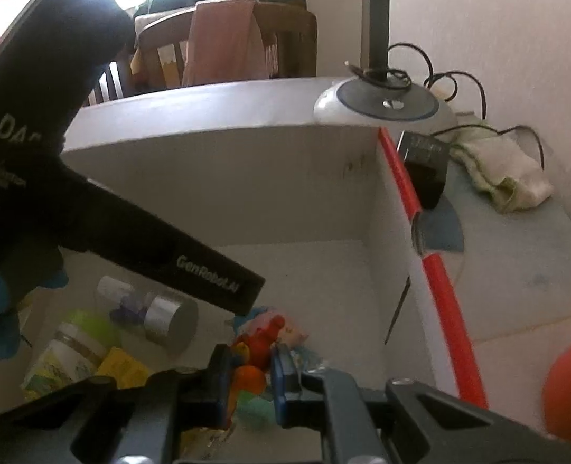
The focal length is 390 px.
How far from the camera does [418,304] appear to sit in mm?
176

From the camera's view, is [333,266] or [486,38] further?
[486,38]

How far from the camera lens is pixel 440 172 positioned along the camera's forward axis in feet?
1.079

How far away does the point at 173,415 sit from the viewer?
0.226 ft

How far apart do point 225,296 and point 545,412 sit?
228 mm

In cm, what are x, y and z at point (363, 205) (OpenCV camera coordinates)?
(6.0, -2.0, 29.7)

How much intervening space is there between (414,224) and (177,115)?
40.0cm

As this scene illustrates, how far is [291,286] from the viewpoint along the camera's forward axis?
29.0cm

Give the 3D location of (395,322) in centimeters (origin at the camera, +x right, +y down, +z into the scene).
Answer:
(6.6, 5.3, 22.4)

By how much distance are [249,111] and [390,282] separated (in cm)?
33.5

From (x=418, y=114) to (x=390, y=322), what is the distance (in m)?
0.274

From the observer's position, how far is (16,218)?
0.300 feet

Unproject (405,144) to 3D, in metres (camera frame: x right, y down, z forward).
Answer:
(0.117, -0.085, 0.362)

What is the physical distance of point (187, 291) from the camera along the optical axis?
0.134 meters

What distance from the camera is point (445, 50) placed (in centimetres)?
63.9

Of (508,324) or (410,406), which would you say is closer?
(410,406)

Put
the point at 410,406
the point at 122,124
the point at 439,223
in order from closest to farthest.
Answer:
the point at 410,406 → the point at 439,223 → the point at 122,124

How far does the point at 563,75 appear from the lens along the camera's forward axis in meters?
0.364

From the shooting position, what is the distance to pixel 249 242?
0.320m

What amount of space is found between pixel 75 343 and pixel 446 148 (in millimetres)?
355

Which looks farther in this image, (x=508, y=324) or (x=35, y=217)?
(x=508, y=324)

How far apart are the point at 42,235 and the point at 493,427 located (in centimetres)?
12.6

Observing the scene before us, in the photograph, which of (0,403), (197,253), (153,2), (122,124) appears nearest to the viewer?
(197,253)
